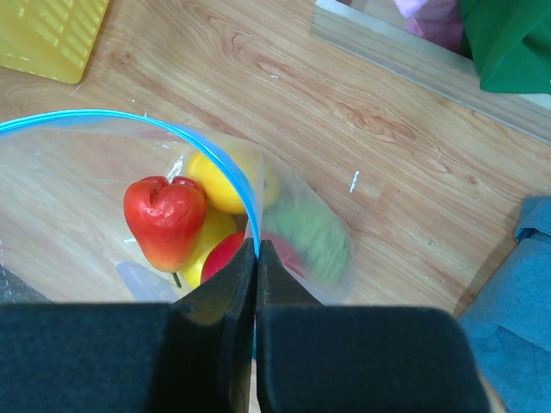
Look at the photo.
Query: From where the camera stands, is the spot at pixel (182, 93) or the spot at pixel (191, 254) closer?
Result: the spot at pixel (191, 254)
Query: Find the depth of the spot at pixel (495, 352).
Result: 33.3 cm
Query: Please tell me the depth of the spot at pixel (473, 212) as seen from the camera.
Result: 37.3 cm
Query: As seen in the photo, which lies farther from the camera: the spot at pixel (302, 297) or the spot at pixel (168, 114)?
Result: the spot at pixel (168, 114)
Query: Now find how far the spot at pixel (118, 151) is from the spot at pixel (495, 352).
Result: 45.7 cm
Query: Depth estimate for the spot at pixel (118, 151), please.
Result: 38.4 cm
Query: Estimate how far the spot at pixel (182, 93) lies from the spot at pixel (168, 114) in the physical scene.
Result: 3.0 cm
